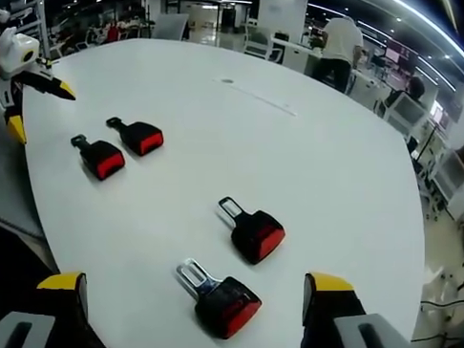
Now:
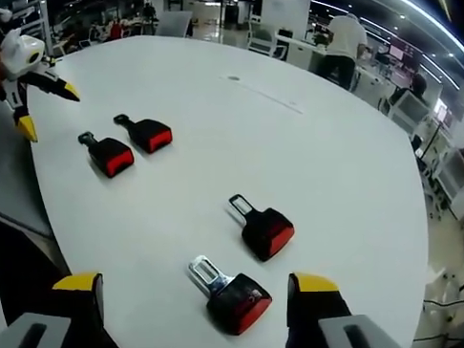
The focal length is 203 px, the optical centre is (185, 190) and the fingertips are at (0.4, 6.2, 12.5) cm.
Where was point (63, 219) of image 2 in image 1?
[55, 221]
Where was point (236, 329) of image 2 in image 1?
[224, 333]
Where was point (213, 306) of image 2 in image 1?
[201, 309]
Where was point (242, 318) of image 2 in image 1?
[230, 322]
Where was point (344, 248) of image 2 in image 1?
[337, 249]
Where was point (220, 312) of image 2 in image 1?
[209, 316]
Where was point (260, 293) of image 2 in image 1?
[248, 296]
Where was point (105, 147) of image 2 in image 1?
[97, 150]
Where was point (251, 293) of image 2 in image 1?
[239, 296]
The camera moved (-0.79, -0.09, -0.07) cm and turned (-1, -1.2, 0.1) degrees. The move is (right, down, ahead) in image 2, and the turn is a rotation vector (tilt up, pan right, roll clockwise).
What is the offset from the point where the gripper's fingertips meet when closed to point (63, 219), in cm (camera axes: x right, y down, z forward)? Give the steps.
In image 1: (55, 221)
Lens distortion: too large to triangulate
Estimated depth ≈ 24.7 cm
Right of the camera ≈ -17.2 cm
Down from the camera ≈ 4.1 cm
From the fingertips = (right, down, depth) − fingertips = (-17.2, 4.1, 24.7) − (0.4, 6.2, 12.5) = (-17.6, -2.1, 12.2) cm
Between the fingers? no
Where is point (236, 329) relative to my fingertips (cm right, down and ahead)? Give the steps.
In image 1: (224, 333)
Lens distortion: too large to triangulate
Estimated depth ≈ 15.4 cm
Right of the camera ≈ 4.8 cm
Down from the camera ≈ 13.1 cm
From the fingertips = (right, down, depth) − fingertips = (4.8, 13.1, 15.4) − (0.4, 6.2, 12.5) = (4.4, 6.9, 2.9) cm
Between the fingers? no
